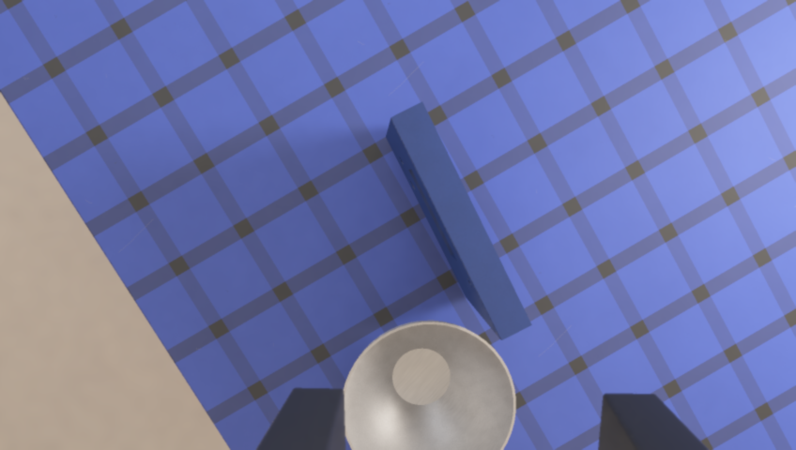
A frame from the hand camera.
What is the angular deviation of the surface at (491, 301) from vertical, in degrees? 90
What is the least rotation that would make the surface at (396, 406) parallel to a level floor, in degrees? 46
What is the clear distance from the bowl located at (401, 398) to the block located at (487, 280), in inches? 0.5
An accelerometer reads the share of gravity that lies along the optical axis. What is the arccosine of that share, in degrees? 5
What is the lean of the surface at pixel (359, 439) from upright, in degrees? 18
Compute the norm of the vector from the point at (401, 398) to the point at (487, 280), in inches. 6.6
